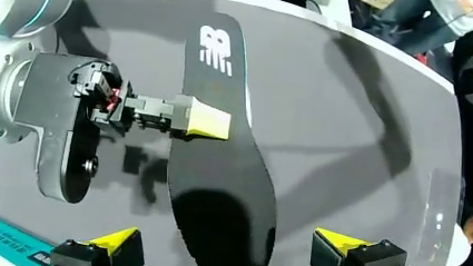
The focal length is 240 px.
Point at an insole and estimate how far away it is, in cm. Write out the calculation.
Position in the image: (222, 194)
Endpoints: (169, 161), (254, 144)
Apparent size = √((254 - 169)² + (161 - 144)²) = 87 px
True size ≈ 7.3 cm
Depth = focal length · true size / apparent size = 240 · 7.3 / 87 = 20.1 cm
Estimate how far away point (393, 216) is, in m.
0.48
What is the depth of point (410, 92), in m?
0.54
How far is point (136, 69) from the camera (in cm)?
42.2
